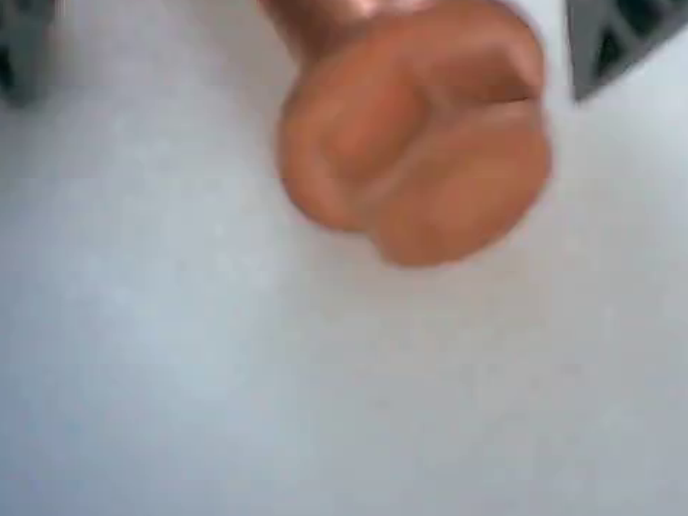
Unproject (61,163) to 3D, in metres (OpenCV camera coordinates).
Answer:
(-0.055, -0.018, 0.126)

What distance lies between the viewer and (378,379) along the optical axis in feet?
0.467

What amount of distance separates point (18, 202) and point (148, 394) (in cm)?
5.5

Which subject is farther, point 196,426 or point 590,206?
point 196,426

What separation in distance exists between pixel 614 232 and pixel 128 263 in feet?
0.310

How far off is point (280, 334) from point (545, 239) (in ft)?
0.190

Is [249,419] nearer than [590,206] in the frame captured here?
No

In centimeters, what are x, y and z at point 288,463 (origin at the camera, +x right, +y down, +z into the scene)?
(-1.3, 5.0, 16.4)

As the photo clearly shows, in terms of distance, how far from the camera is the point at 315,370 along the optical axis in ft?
0.473

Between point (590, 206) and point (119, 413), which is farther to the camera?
point (119, 413)

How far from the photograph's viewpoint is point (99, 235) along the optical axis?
0.135m

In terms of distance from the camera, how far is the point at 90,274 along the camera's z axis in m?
0.142

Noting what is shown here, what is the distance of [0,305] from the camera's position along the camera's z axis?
153 mm

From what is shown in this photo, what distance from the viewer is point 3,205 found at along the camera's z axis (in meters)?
0.135

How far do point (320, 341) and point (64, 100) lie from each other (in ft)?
0.225

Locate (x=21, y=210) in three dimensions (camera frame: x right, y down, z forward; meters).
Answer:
(-0.067, -0.010, 0.135)

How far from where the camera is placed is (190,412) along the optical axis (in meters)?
0.161

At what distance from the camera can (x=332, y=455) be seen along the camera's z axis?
159mm

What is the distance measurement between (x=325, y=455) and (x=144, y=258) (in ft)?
0.210

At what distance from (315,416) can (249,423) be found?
1.7cm

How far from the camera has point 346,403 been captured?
0.486ft
